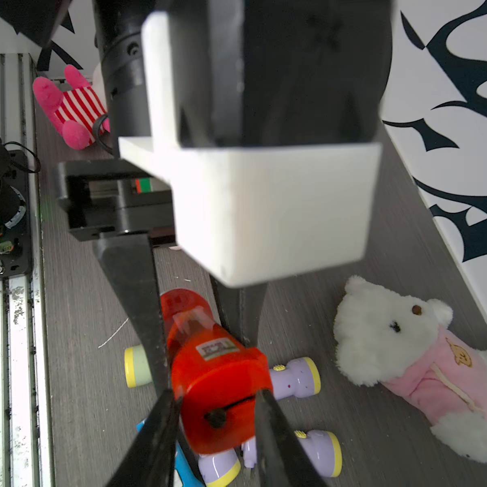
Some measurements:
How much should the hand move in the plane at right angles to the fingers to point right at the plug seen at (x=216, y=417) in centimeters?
Left by 0.2 cm / down by 0.8 cm
